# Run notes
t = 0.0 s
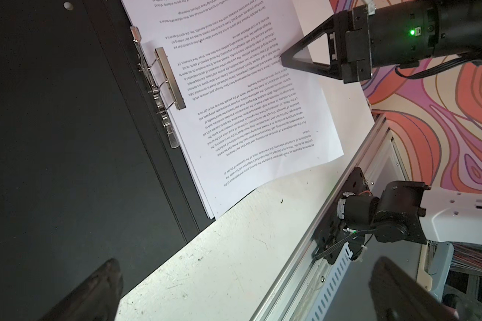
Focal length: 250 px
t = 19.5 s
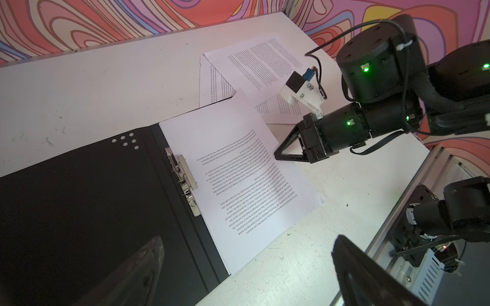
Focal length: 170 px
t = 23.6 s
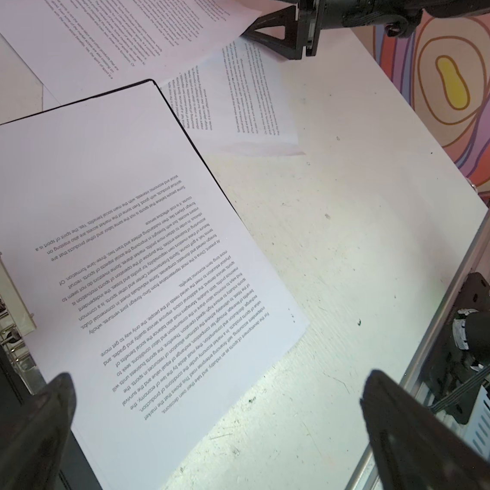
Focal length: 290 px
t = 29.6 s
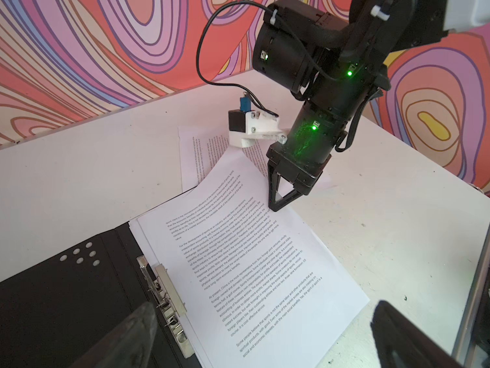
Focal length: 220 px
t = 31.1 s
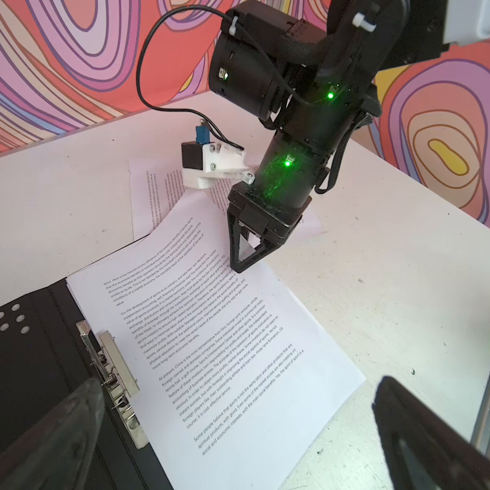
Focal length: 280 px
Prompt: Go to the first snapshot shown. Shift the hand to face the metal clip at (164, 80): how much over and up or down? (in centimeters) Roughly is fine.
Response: Left: 9 centimetres, up: 1 centimetre

